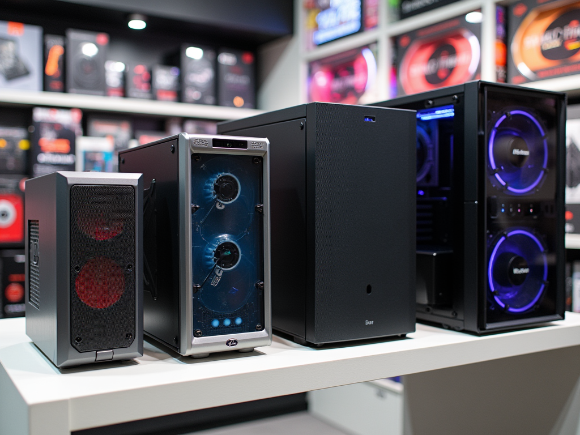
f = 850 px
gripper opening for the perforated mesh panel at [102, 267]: 0.3 feet
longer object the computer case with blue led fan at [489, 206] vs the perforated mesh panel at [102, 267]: the computer case with blue led fan
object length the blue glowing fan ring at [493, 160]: 0.5 feet
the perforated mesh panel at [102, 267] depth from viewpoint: 4.1 feet
